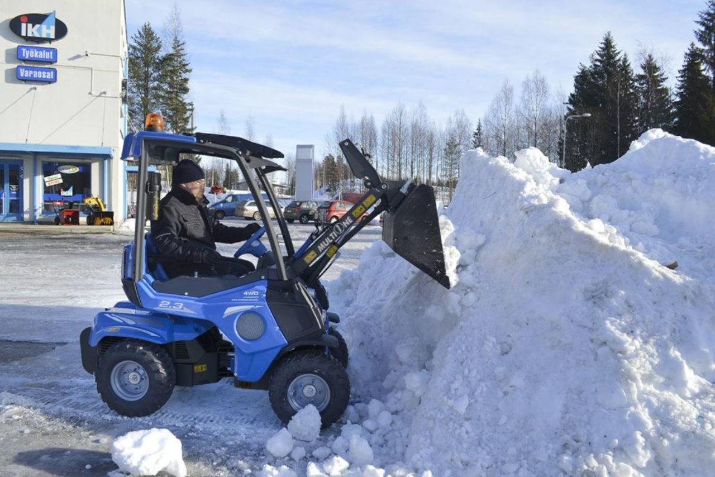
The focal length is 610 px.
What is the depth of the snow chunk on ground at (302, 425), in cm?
433.6
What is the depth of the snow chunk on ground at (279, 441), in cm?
418.8
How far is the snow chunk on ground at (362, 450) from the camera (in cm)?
400.8
